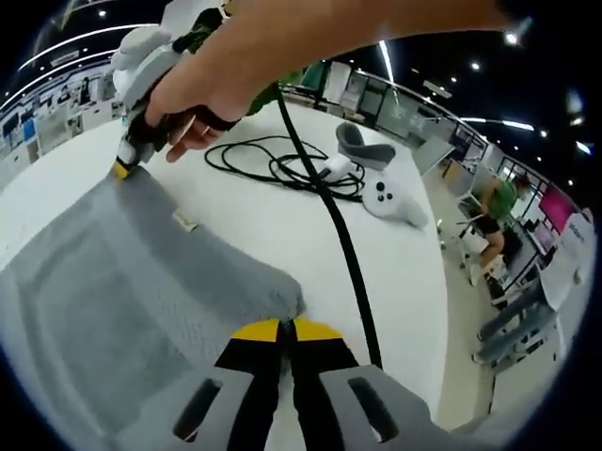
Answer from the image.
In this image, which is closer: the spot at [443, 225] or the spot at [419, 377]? The spot at [419, 377]
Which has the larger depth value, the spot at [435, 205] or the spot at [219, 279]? The spot at [435, 205]
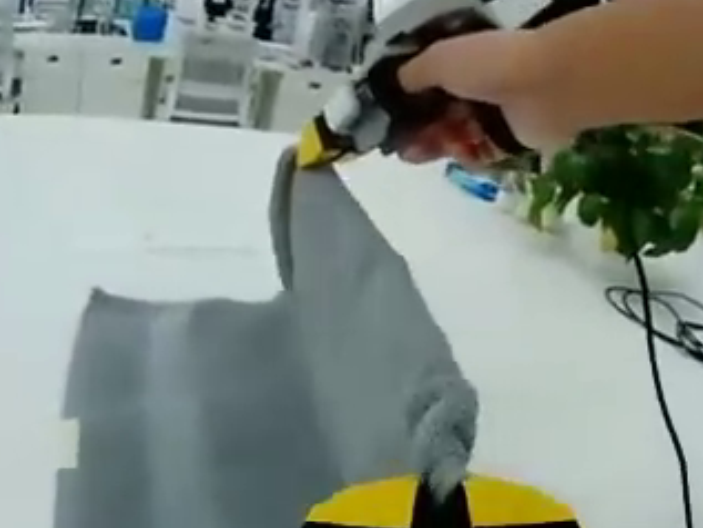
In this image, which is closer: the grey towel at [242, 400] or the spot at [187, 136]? The grey towel at [242, 400]
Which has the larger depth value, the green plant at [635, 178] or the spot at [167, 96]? The spot at [167, 96]
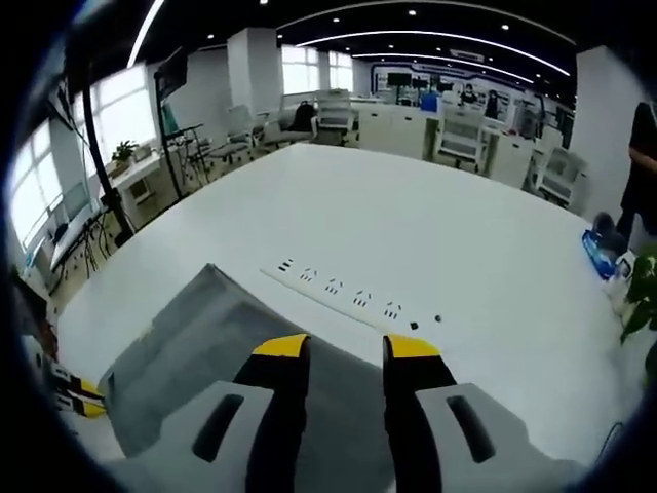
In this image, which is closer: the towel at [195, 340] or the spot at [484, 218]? The towel at [195, 340]
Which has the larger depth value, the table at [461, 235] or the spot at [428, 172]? The spot at [428, 172]
